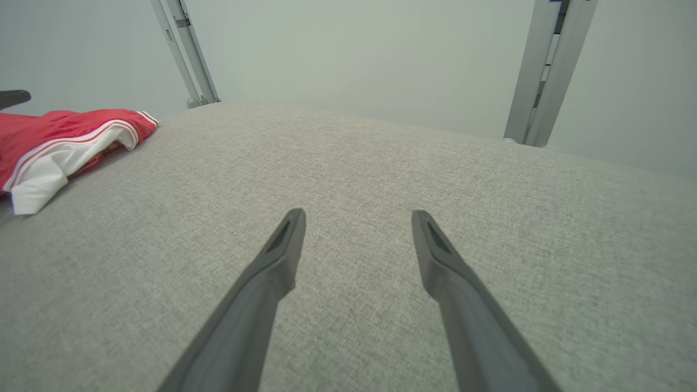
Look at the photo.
- Need depth of pixel (278, 147) from the camera.
[1] 57.3 cm [2] 26.3 cm
- [2]
- Can you tell how far pixel (60, 246) is from the camera?
[1] 18.5 cm [2] 12.1 cm
- [1]
- Camera distance of pixel (532, 178)?
[1] 18.7 cm [2] 26.4 cm [3] 37.3 cm [4] 52.8 cm
- [1]
- What's the distance to pixel (599, 20) from the camera position?
[1] 22.0 cm [2] 35.5 cm
- [2]
- the camera and pixel (159, 157) less than 10 cm apart?
[1] Yes [2] No
- [2]
- How far from the camera would you say pixel (389, 32) is?
[1] 18.2 cm [2] 52.6 cm [3] 30.9 cm
- [2]
